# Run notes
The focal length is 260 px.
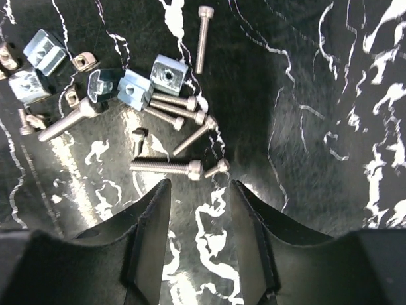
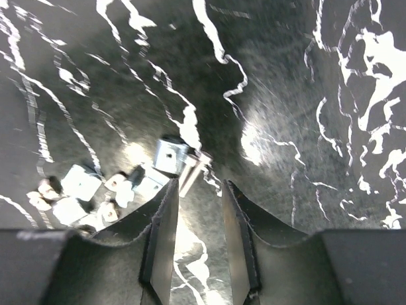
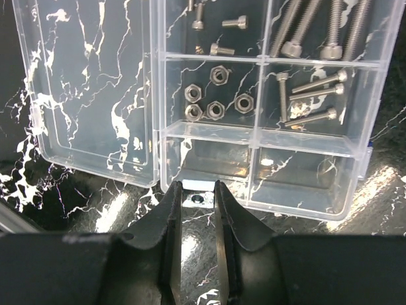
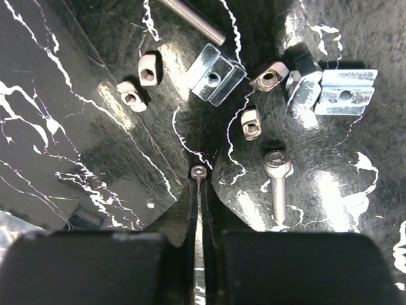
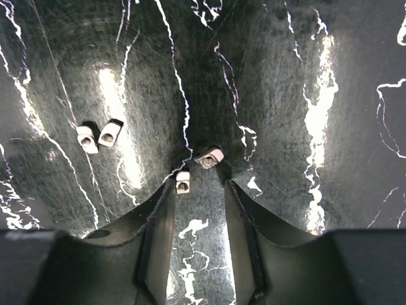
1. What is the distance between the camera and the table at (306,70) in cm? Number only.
12.4
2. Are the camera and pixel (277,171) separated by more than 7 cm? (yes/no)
Yes.
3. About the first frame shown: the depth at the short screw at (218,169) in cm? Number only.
17.0
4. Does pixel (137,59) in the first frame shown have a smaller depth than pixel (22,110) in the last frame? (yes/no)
No.
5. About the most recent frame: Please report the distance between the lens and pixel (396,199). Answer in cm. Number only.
16.2
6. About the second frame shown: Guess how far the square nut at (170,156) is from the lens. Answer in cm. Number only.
17.1
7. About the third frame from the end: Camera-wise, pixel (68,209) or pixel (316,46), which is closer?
pixel (316,46)
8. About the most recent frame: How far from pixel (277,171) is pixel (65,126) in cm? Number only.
11.9
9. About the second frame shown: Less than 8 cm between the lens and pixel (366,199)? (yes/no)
No.
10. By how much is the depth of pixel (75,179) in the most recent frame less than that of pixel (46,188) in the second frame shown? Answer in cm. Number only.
2.8
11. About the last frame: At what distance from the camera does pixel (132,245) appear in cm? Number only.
6.1
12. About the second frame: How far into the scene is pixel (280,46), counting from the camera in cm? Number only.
15.3
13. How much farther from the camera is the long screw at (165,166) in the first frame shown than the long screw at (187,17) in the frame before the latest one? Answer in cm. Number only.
8.1
